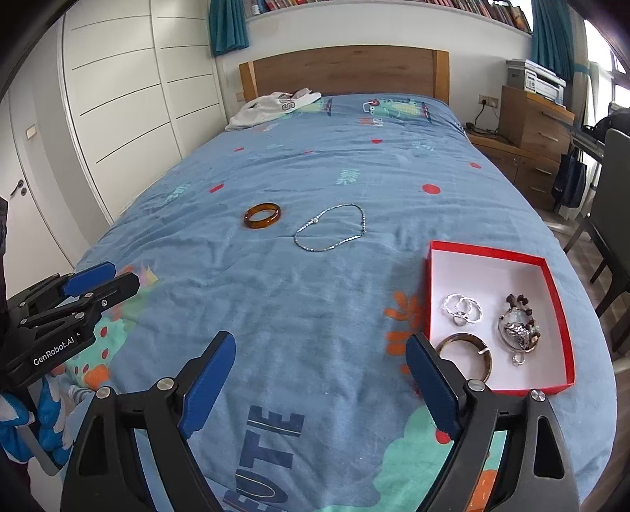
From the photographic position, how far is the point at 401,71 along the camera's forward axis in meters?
1.199

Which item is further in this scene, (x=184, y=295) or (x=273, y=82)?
(x=273, y=82)

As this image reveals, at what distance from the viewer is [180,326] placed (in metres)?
0.309

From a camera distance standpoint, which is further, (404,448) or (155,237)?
(155,237)

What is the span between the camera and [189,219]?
1.623ft

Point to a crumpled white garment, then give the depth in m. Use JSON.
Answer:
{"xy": [272, 104], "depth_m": 1.237}

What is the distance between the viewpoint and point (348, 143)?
75.8 cm

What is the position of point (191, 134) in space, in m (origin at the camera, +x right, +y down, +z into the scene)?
(-0.951, -0.984, 1.400)

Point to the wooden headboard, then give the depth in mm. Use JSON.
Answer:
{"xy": [347, 71], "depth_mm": 1293}

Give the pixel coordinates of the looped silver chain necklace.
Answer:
(331, 229)

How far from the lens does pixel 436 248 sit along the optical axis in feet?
1.049

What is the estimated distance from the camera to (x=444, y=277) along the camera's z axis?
0.312 m

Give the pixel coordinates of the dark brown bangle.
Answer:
(465,357)

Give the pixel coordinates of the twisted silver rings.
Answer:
(463, 308)

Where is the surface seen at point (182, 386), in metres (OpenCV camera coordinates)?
(-0.049, 0.042, 0.069)

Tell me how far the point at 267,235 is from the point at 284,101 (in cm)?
126.1

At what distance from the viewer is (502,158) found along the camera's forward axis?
3.764 ft

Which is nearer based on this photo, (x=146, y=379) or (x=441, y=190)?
(x=146, y=379)

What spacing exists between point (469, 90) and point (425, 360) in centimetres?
201.6

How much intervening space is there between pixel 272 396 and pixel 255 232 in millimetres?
295

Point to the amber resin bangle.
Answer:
[262, 216]

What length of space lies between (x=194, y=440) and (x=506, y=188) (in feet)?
2.807

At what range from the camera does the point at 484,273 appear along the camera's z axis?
303mm
